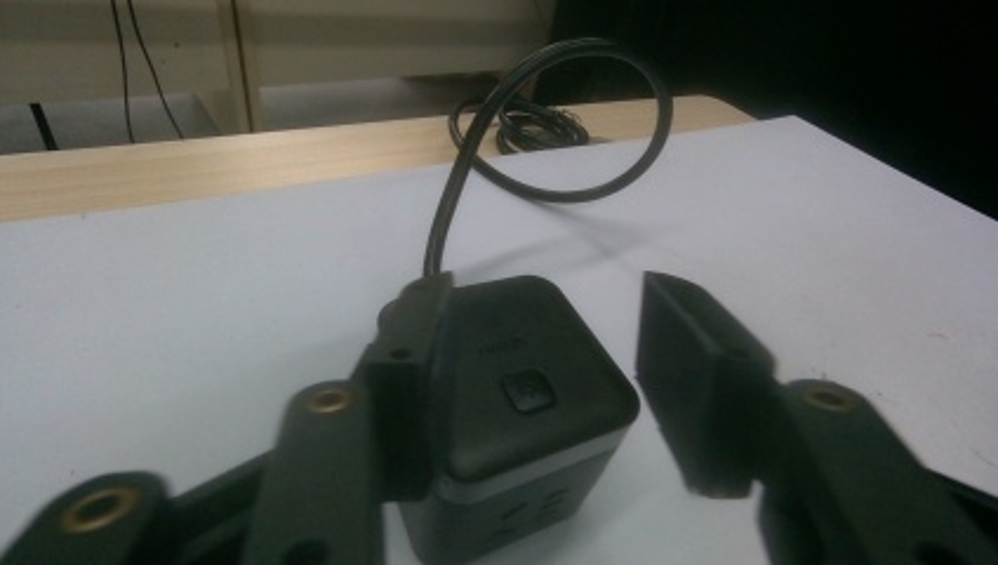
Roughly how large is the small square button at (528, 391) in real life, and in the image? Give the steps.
Actual size ≈ 1.1 cm
Edge pixels: (519, 372), (538, 410)
Size in pixels = √((538 − 519)² + (410 − 372)²) = 42 px
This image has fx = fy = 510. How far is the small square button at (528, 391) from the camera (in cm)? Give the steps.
Distance from the camera = focal length × actual size / size in pixels = 510 × 1.1 / 42 = 13.4 cm
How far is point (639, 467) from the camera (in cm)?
18.7
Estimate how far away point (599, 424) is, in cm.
13.0
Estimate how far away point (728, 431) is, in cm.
7.4
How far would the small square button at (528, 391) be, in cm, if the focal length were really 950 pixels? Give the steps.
Distance from the camera = focal length × actual size / size in pixels = 950 × 1.1 / 42 = 24.9 cm
